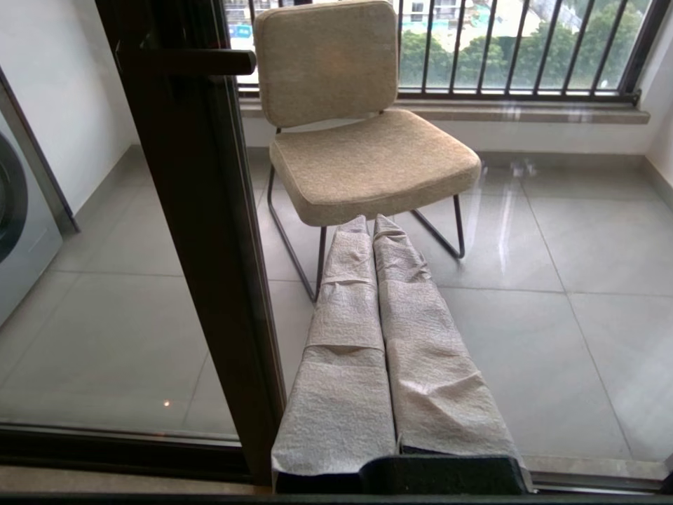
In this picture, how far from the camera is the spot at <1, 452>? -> 1119 mm
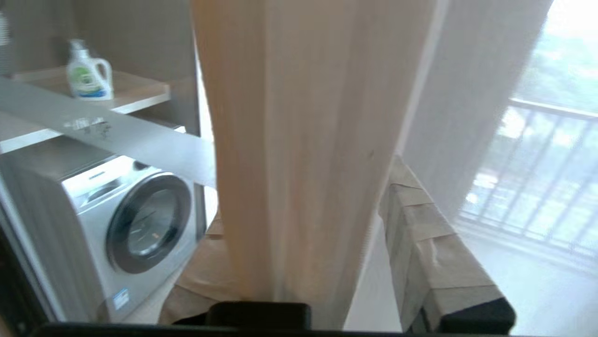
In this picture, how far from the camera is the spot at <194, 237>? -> 1675 mm
